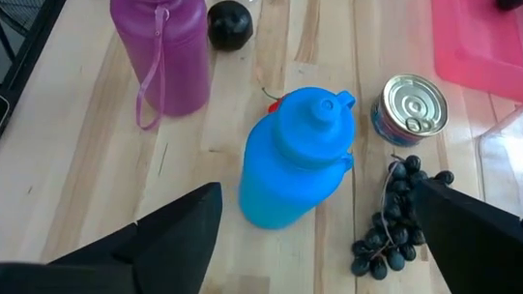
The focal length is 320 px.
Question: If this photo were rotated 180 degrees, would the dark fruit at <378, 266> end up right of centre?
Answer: no

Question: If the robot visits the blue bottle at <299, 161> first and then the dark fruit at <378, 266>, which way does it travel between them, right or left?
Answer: right

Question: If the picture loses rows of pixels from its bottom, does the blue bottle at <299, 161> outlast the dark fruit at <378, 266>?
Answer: yes

